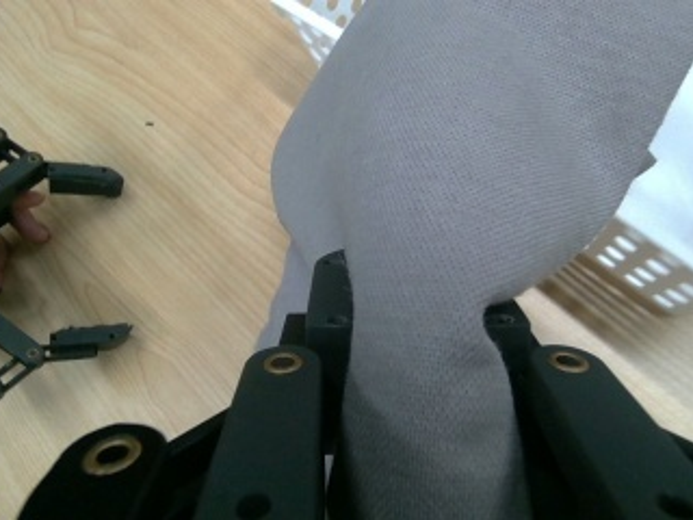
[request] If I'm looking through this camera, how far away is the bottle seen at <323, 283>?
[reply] I don't see any bottle in this image.
[request] point <273, 94> vs point <297, 323>, which is further away
[reply] Point <273, 94>, I'd say.
[request] Looking at this photo, is the cloth seen at <486, 163> or point <254, 59> farther from where the picture was taken?
[reply] It would be point <254, 59>.
